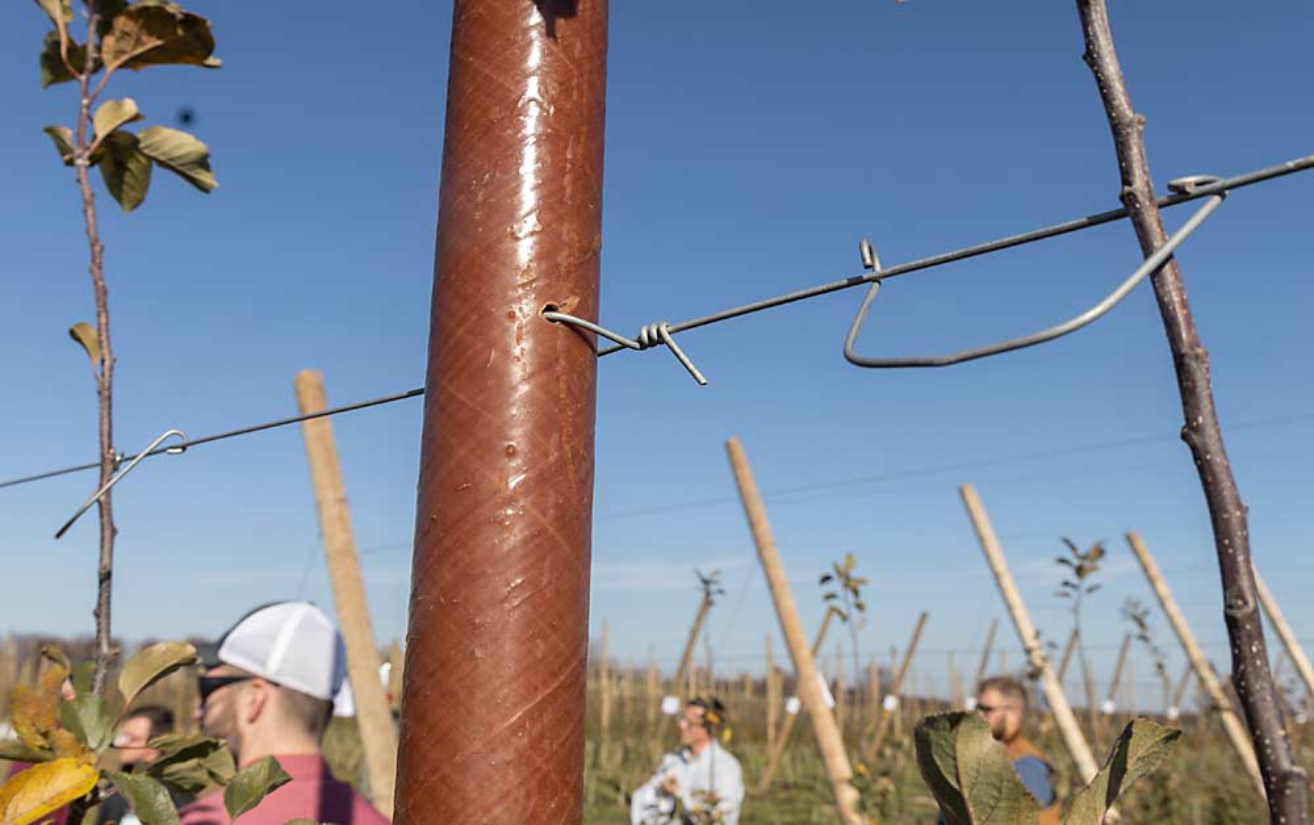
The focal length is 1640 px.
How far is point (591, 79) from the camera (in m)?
1.632
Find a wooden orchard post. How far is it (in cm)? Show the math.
Position in the image: (348, 594)
Endpoints: (305, 369), (388, 815)
Span in pixels = √((388 − 305)² + (815 − 369)²) = 454 px
Real span ≈ 113.7 cm
Depth = focal length × real span ÷ span in pixels = 1640 × 113.7 ÷ 454 = 410.7 cm
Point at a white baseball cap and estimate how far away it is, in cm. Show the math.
Position in the image: (284, 648)
Endpoints: (197, 645), (346, 658)
Span in pixels = √((346 − 197)² + (658 − 645)²) = 150 px
Real span ≈ 26.6 cm
Depth = focal length × real span ÷ span in pixels = 1640 × 26.6 ÷ 150 = 290.8 cm
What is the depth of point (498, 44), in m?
1.606
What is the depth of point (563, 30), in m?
1.614
